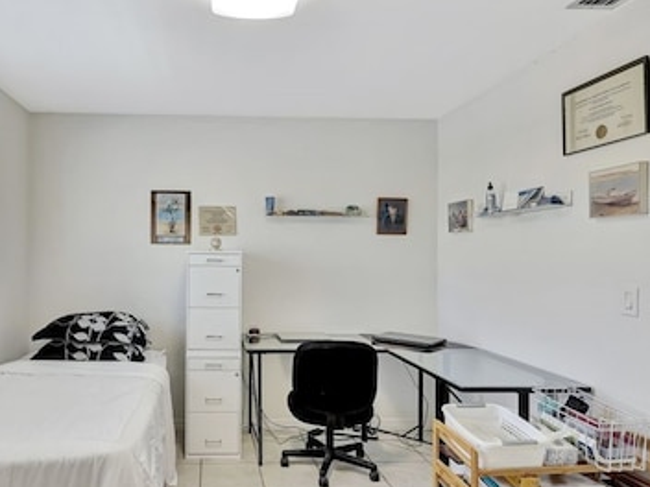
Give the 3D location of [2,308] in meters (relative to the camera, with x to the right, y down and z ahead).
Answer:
(-2.19, 0.45, 3.02)

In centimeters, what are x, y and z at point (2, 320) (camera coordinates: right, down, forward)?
(-219, 52, 301)

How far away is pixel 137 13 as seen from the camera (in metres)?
2.14

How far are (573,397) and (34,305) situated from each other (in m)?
3.51

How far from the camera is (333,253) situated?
162 inches

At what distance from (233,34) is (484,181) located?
2035mm

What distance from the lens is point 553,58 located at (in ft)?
9.76

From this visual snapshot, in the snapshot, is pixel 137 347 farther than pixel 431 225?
No

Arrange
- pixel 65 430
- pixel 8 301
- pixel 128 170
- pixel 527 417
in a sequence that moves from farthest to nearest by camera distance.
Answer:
pixel 128 170, pixel 8 301, pixel 527 417, pixel 65 430

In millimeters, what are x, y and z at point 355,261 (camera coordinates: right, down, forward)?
(201, 148, 4171)

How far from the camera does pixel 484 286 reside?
12.0 ft

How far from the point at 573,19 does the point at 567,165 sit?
69 centimetres

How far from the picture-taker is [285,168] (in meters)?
4.04

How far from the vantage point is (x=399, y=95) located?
3607 mm

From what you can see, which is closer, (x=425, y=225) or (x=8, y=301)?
(x=8, y=301)

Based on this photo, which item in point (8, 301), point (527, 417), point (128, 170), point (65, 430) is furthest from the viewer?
point (128, 170)

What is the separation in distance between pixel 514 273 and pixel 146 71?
252cm

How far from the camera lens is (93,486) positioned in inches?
65.6

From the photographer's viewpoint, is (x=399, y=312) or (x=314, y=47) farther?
(x=399, y=312)

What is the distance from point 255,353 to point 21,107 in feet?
8.24

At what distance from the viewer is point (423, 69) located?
10.3 feet

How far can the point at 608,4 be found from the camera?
96.0 inches

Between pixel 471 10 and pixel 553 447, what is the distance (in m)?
1.88
